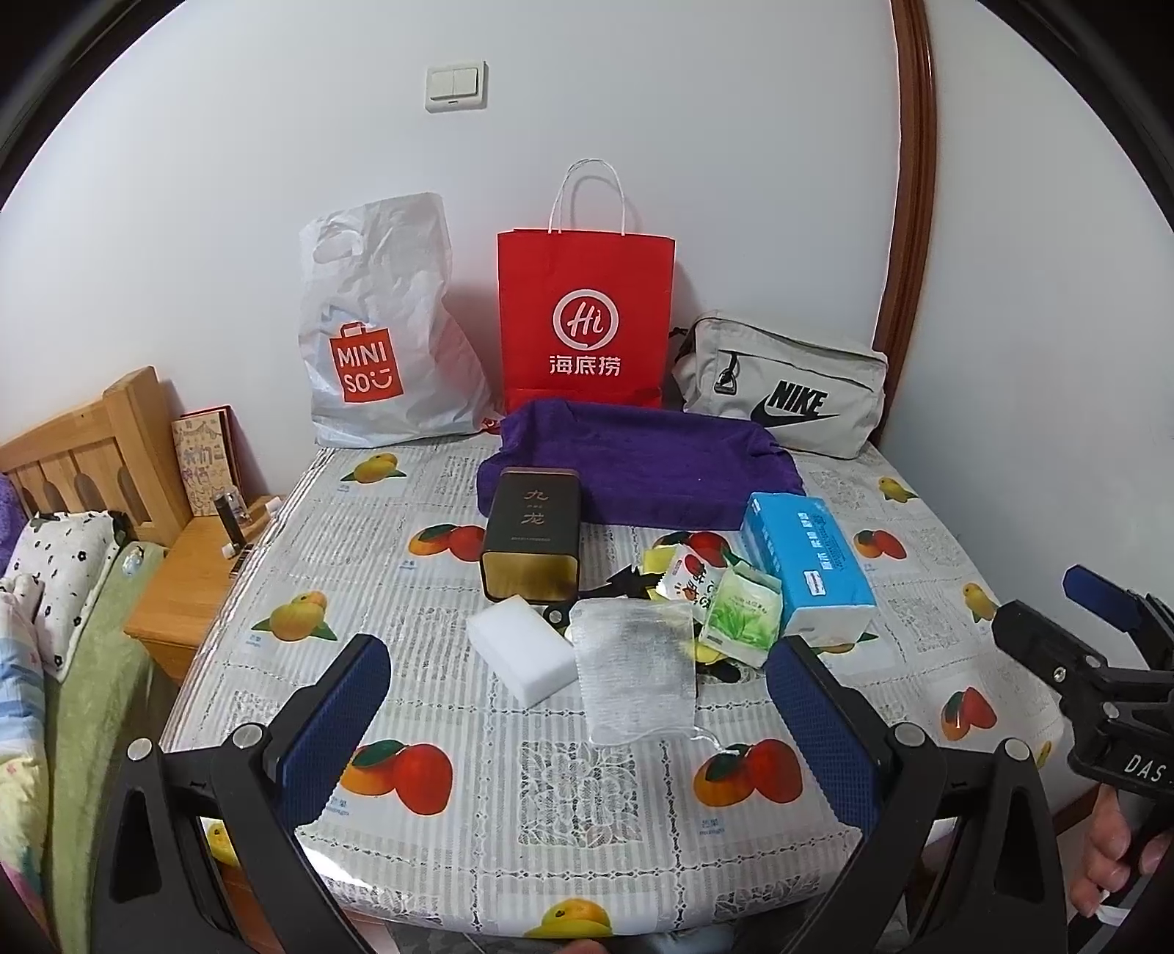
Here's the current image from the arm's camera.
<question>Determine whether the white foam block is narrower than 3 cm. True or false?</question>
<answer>False.</answer>
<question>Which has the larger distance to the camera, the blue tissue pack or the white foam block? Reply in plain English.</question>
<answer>the blue tissue pack</answer>
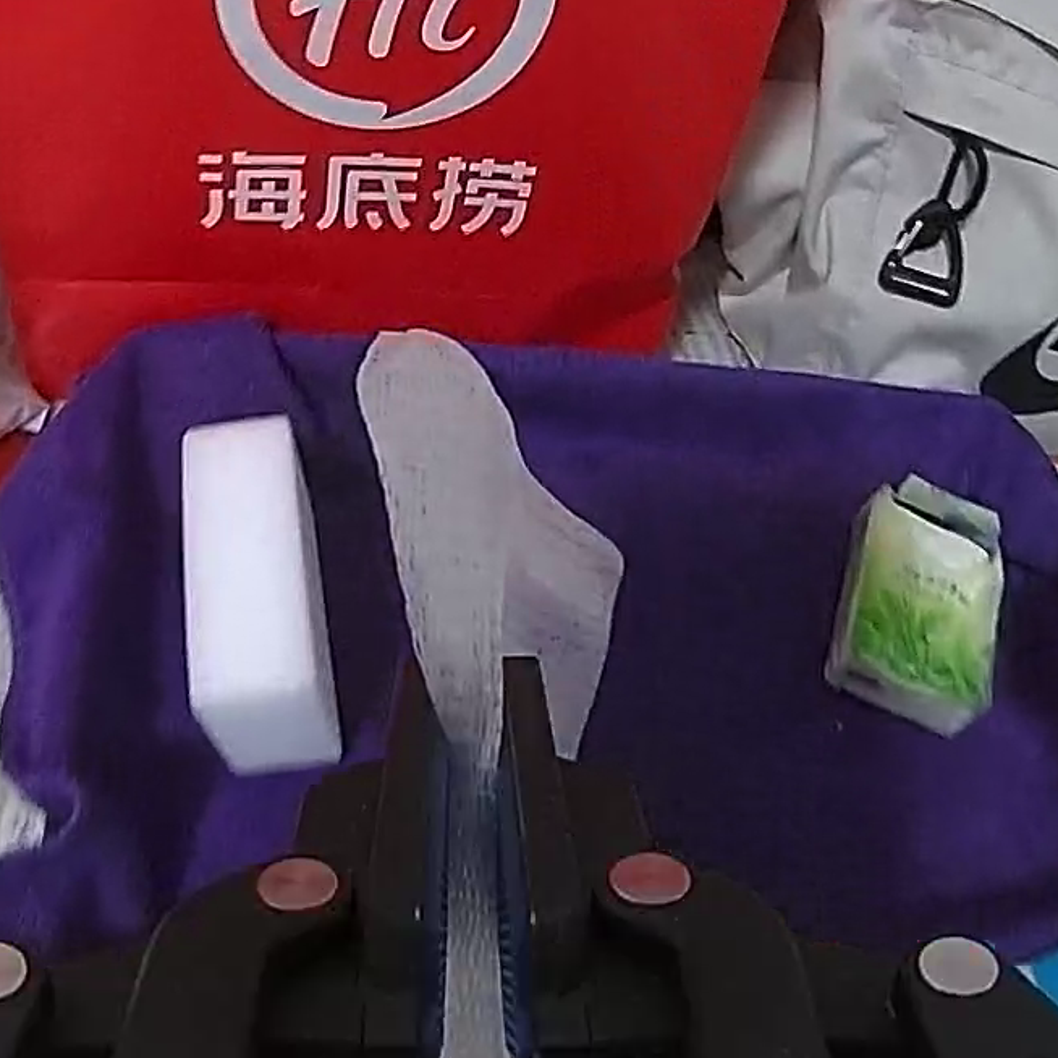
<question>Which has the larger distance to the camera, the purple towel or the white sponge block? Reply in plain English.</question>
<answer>the purple towel</answer>
